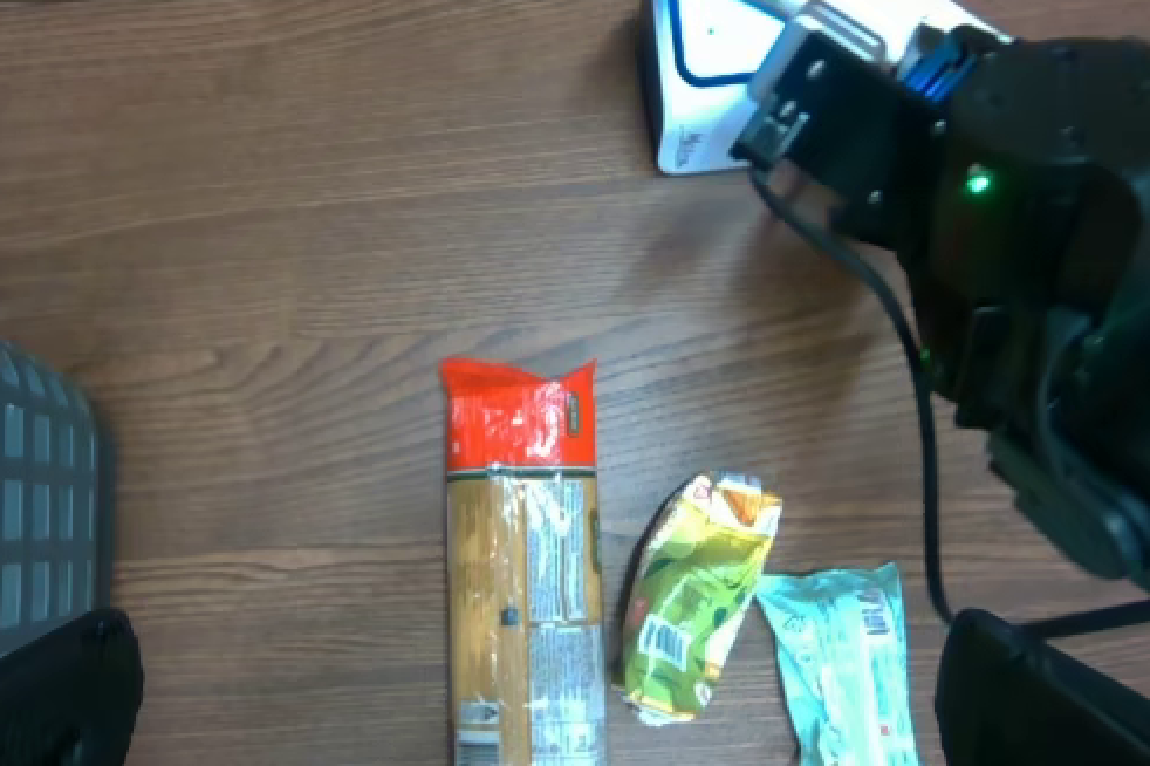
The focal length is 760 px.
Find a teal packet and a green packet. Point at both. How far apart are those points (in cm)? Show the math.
Teal packet: pixel (832, 607), depth: about 41.7 cm
Green packet: pixel (713, 532), depth: about 40.6 cm
Offset across the image: about 8.1 cm
Depth offset = 41.7 - 40.6 = 1.1 cm
Straight-line distance = sqrt(offset across the image^2 + depth offset^2) = sqrt(8.1^2 + 1.1^2) = 8.2 cm
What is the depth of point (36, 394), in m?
0.366
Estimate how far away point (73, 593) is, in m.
0.385
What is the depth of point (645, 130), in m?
0.493
